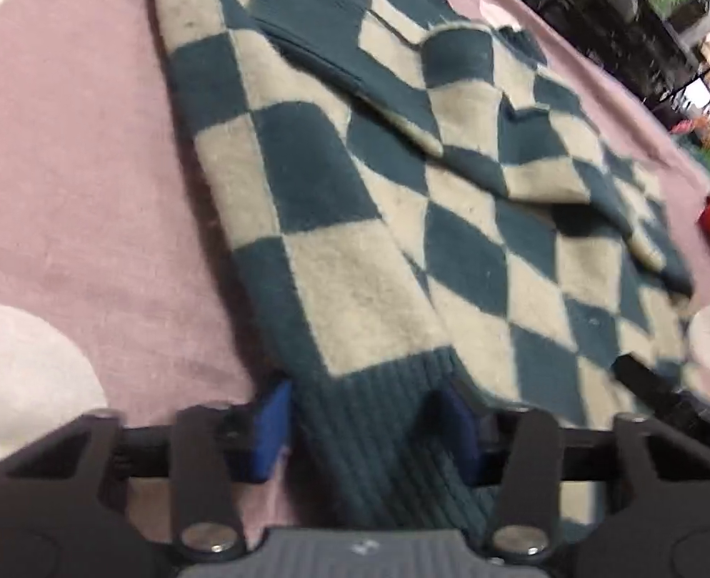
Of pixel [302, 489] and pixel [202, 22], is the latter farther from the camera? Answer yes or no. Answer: yes
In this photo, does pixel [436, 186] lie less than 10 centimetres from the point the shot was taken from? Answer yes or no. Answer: no
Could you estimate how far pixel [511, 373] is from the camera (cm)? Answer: 22.2
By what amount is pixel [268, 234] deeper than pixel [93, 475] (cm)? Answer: 9.8
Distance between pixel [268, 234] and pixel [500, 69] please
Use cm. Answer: 22.9
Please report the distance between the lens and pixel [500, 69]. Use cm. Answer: 31.9
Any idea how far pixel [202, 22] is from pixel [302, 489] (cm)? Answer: 19.0
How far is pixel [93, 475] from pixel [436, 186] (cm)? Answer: 22.6
